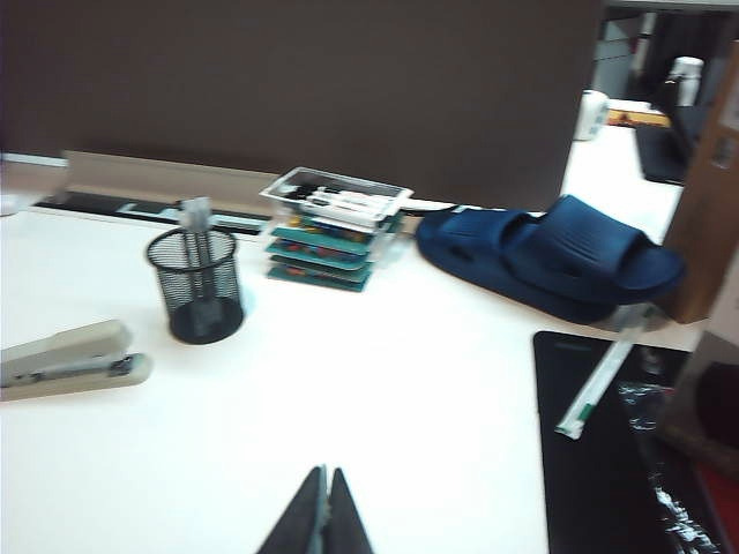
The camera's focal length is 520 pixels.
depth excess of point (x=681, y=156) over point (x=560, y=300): 15.4 inches.
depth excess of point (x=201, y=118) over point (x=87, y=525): 16.6 inches.
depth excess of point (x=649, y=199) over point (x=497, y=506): 18.5 inches.
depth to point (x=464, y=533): 15.6 inches.
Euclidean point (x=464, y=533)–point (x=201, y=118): 27.2 inches.
